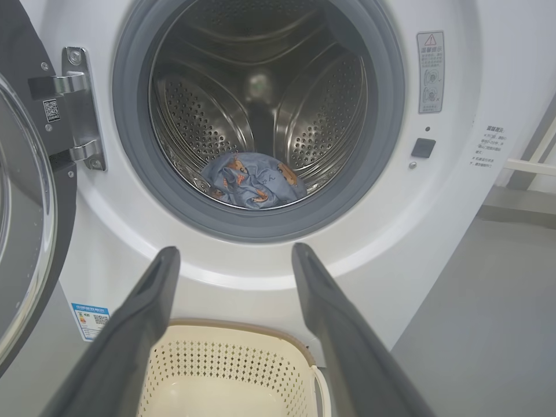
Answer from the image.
From the viewpoint of this photo, the metal hinge at [76, 109] is 11 inches away.
The nearer to the camera, of the point at [253, 380] and the point at [415, 51], is the point at [415, 51].
The point at [487, 230] appears at a camera distance of 46 inches.
Of the point at [65, 55] and the point at [484, 218], the one sitting further away is the point at [484, 218].
Given the point at [219, 320] and the point at [460, 21], the farther one from the lens is the point at [219, 320].
